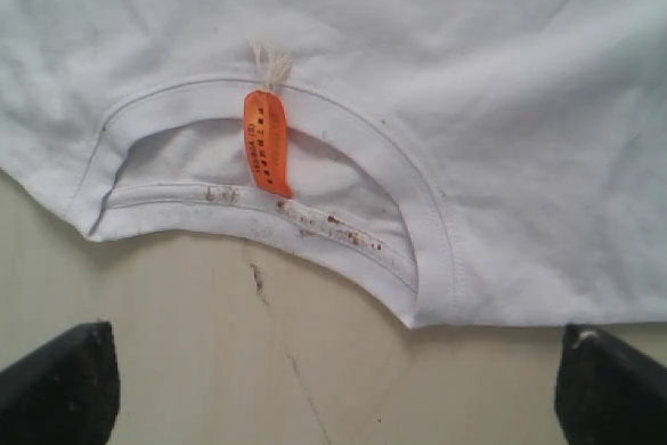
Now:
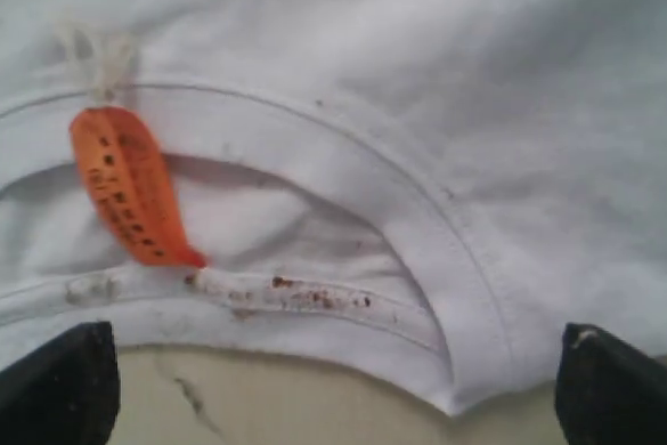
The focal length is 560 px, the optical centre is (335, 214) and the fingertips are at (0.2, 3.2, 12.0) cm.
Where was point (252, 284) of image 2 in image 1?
[315, 216]
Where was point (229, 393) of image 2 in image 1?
[281, 282]
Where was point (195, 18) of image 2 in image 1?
[326, 57]
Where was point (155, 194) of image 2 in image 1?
[276, 148]
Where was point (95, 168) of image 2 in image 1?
[252, 123]
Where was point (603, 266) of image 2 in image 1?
[523, 261]
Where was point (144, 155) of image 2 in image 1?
[276, 125]
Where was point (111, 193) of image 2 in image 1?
[257, 139]
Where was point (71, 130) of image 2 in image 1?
[245, 99]
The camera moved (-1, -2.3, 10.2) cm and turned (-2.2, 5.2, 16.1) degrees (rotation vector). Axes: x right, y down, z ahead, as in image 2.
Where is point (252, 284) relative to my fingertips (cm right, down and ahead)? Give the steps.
In image 1: (315, 216)
Lens distortion: small
Corrected for the turn = (315, 216) rotated by (2.2, -5.2, -16.1) degrees = (263, 207)
Parallax in y = 207 - 284 = -77 px
Pixels from centre = 207 - 214 = -7 px
Depth = (focal length * move down - pixels from centre * move ahead) / parallax = (560 * (-2.3) - (-7) * 10.2) / (-77) = (-1288 - (-71.4)) / (-77) = -1216.6 / (-77) = 15.8 cm
Right of the camera = (x - centre x) * depth / focal length = (252 - 335) * 15.8 / 560 = -2.3 cm
Down from the camera = (y - centre y) * depth / focal length = (284 - 214) * 15.8 / 560 = 2.0 cm
Offset = (right, down, depth) - fingertips = (-2.3, 2.0, 15.8) - (0.2, 3.2, 12.0) = (-2.5, -1.2, 3.8) cm
Would the fingertips close on that exact spot? no
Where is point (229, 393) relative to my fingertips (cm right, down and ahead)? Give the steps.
In image 1: (281, 282)
Lens distortion: small
Corrected for the turn = (281, 282) rotated by (2.2, -5.2, -16.1) degrees = (248, 281)
Parallax in y = 281 - 393 = -112 px
Pixels from centre = 281 - 214 = 67 px
Depth = (focal length * move down - pixels from centre * move ahead) / parallax = (560 * (-2.3) - 67 * 10.2) / (-112) = (-1288 - 683.4) / (-112) = -1971.4 / (-112) = 17.6 cm
Right of the camera = (x - centre x) * depth / focal length = (229 - 335) * 17.6 / 560 = -3.3 cm
Down from the camera = (y - centre y) * depth / focal length = (393 - 214) * 17.6 / 560 = 5.6 cm
Offset = (right, down, depth) - fingertips = (-3.3, 5.6, 17.6) - (0.2, 3.2, 12.0) = (-3.5, 2.4, 5.6) cm
Would the fingertips close on that exact spot? no
